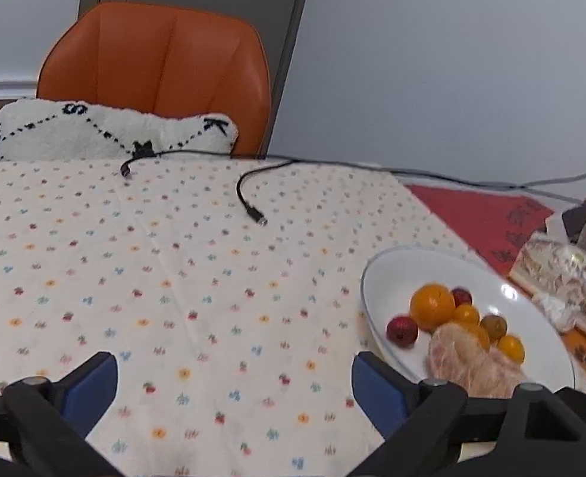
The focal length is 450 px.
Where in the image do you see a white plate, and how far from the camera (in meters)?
(396,273), 0.382 meters

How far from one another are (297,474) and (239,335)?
11.3 cm

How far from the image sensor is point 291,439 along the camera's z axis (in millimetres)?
242

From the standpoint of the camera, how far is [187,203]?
1.447 feet

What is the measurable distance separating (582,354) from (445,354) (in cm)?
26.0

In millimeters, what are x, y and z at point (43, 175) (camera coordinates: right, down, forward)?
(-262, -69, 413)

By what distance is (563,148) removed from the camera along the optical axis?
2.783ft

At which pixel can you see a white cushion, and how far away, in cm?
[116,136], 76.1 cm

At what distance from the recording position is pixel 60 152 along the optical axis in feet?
2.306

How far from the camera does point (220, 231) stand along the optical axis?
1.353 feet

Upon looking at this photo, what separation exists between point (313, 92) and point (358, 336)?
1.488 m

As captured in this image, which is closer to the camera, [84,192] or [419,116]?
[84,192]

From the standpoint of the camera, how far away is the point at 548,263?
1.550 ft

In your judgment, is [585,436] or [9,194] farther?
[9,194]

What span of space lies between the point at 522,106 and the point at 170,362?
1.003 metres

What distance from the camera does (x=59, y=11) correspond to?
4.175 ft

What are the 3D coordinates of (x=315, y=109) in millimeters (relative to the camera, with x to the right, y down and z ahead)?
(95, -497, 1671)

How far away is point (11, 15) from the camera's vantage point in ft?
3.886

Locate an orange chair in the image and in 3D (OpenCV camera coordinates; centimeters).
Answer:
(158, 77), at (-27.6, -34.4, 86.1)

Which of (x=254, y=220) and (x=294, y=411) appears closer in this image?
(x=294, y=411)
